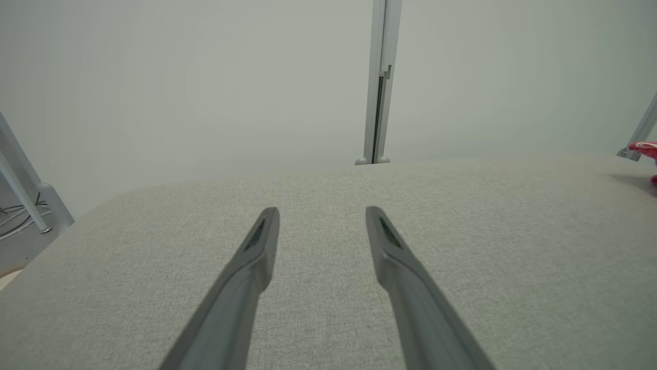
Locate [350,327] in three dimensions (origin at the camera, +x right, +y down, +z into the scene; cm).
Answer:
(1.6, 10.5, 19.8)

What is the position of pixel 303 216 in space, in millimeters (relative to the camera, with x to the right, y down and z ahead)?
(-35, 27, 321)

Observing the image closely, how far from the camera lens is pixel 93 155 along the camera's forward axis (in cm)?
70.8

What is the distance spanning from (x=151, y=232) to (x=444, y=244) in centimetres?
35.1

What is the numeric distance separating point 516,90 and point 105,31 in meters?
1.135

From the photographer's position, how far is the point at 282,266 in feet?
0.819

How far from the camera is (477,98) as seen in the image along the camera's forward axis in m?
0.760

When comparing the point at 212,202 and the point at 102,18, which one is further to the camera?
the point at 102,18

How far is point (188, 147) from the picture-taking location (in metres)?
0.734

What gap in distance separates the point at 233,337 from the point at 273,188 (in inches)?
13.44

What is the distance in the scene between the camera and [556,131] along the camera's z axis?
847 millimetres

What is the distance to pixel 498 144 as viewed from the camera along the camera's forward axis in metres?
0.851

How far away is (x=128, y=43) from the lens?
58.4 cm

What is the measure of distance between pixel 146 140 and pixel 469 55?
0.956 metres

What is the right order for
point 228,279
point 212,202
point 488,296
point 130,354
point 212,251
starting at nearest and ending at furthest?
point 228,279 → point 130,354 → point 488,296 → point 212,251 → point 212,202

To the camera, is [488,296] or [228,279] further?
[488,296]

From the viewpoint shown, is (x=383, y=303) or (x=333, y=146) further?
(x=333, y=146)

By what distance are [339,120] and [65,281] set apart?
2.198ft

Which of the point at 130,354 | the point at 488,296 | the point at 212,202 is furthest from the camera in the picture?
the point at 212,202

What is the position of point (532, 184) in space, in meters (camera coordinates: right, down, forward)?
(0.320, -0.018, 0.390)

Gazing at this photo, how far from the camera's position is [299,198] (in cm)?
36.2

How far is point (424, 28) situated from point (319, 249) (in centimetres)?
67.9

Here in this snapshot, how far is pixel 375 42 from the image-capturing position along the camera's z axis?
656 mm
